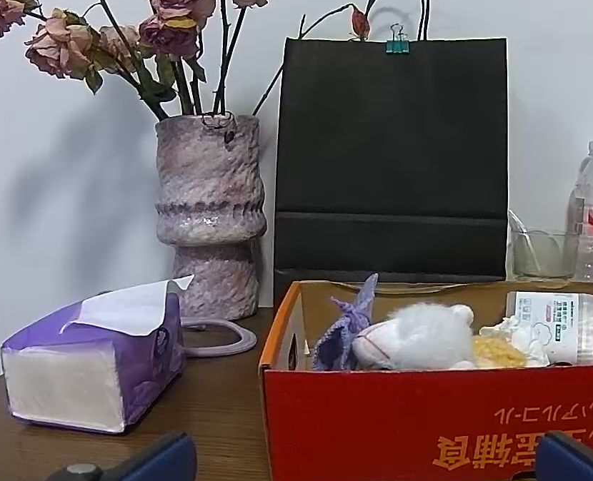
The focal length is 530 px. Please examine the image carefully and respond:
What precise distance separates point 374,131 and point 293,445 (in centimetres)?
39.3

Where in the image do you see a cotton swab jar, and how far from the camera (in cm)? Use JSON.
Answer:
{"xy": [559, 317], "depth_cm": 40.4}

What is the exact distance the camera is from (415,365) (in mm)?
251

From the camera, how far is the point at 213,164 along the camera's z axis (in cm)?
58.6

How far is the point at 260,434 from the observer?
13.13 inches

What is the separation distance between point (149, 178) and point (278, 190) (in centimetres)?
24.3

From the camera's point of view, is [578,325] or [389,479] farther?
[578,325]

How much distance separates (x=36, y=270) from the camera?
0.79 m

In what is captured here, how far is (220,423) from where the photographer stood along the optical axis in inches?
13.79

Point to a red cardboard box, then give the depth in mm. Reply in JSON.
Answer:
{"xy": [513, 424], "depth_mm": 244}

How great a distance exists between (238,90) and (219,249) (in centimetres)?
22.8

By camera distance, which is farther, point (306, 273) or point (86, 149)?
point (86, 149)

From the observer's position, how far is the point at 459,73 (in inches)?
21.26

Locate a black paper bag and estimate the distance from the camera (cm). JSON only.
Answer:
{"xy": [391, 160], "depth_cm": 56.5}

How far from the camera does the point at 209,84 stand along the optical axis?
702mm

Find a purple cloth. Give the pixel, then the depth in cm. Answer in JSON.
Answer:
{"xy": [344, 329], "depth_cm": 26.5}

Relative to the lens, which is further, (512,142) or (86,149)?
(86,149)

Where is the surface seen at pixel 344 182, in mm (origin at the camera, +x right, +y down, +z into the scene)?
(51, -63, 575)

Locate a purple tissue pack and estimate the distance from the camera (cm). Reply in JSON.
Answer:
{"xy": [93, 371], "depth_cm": 32.4}

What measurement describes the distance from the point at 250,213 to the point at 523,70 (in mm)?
391

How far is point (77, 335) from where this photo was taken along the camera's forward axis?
1.085ft

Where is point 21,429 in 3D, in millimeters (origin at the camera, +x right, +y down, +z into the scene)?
(-205, 129, 334)

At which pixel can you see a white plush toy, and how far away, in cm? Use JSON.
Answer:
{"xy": [419, 335], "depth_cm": 25.5}
